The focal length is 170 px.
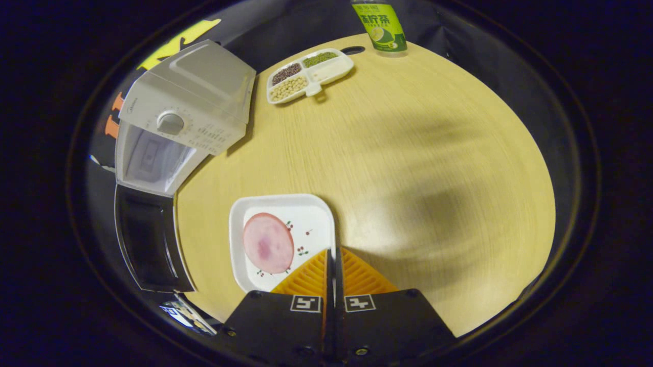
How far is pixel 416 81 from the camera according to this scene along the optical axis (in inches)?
5.91

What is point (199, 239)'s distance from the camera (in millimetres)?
255

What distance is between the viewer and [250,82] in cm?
27.5

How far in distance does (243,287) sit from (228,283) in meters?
0.086

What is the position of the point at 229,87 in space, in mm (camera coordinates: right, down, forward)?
(-169, -191, 197)

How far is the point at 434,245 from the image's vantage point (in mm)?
109

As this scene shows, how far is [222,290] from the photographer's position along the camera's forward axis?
201 millimetres

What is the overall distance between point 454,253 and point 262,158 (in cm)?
25.8

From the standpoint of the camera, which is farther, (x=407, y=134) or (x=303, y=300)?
(x=407, y=134)

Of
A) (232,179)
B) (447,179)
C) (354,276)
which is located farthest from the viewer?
(232,179)

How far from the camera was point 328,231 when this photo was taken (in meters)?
0.149

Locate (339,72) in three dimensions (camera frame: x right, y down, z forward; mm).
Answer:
(18, -184, 187)

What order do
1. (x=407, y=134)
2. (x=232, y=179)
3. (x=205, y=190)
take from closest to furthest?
(x=407, y=134) → (x=232, y=179) → (x=205, y=190)

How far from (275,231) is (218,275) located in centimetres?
20.8

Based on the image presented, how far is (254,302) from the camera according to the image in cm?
5.5

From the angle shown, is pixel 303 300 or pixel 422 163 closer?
pixel 303 300

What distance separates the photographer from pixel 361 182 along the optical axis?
5.89 inches

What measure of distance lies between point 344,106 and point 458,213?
181 mm

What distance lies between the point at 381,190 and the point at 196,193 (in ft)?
1.260

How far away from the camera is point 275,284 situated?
0.504ft

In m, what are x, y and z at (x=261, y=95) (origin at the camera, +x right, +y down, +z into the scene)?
(-0.133, -0.205, 0.272)

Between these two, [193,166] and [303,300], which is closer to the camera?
[303,300]

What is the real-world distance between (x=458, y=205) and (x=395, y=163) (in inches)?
2.95
